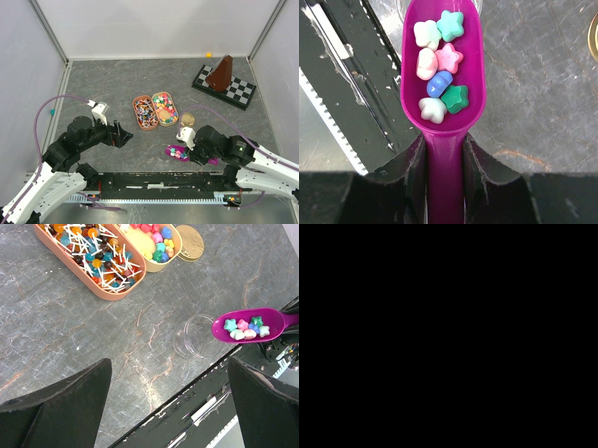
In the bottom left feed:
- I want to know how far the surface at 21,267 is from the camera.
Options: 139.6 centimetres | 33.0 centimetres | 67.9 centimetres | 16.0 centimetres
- 33.0 centimetres
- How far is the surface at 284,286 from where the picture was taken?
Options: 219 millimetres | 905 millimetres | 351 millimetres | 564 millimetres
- 564 millimetres
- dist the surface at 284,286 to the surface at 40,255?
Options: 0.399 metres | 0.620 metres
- 0.620 metres
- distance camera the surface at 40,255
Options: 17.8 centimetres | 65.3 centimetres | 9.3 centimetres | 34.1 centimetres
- 34.1 centimetres
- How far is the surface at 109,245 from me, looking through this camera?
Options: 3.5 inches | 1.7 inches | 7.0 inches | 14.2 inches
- 14.2 inches
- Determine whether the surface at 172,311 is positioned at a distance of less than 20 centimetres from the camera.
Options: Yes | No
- No
